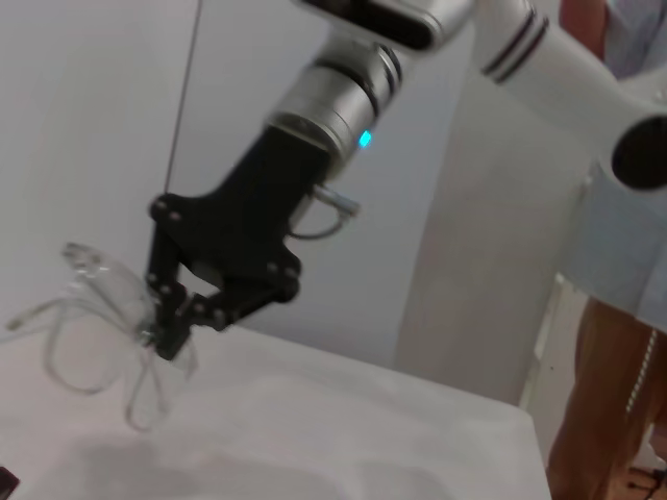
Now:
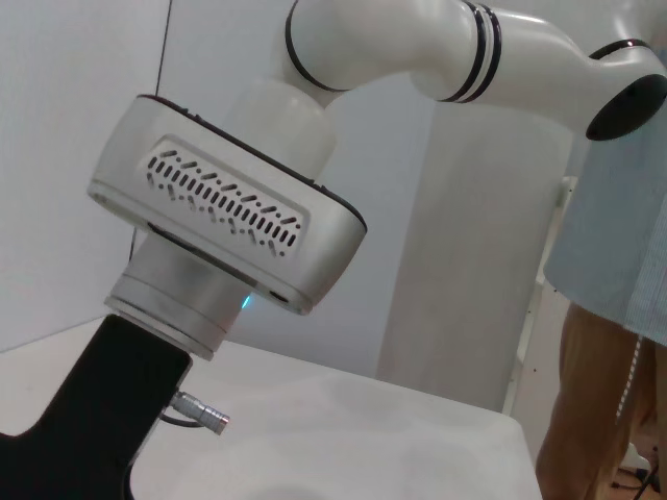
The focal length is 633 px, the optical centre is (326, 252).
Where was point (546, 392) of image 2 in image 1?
[562, 389]
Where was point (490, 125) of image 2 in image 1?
[511, 122]
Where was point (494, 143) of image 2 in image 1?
[515, 140]
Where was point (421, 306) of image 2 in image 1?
[438, 302]
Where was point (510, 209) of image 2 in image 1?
[529, 207]
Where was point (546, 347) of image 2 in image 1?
[563, 345]
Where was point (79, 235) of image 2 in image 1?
[107, 223]
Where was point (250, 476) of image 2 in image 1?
[265, 453]
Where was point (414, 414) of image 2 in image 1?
[425, 402]
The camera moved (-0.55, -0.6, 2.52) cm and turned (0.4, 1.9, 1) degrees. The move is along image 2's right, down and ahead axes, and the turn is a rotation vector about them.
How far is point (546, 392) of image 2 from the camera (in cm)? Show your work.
Match in image 1: (562, 389)
Lens distortion: small
Without the rotation = (562, 389) rotated by (-0.4, -1.9, -1) degrees = (541, 388)
Parallax in x = 541 - 546 = -5 px, too small to triangulate
Depth: about 184.3 cm
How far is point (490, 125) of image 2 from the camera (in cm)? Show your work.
Match in image 1: (511, 122)
Lens distortion: small
Without the rotation = (511, 122) rotated by (-0.4, -1.9, -1) degrees = (486, 125)
Parallax in x = 486 - 490 = -4 px, too small to triangulate
Depth: about 183.0 cm
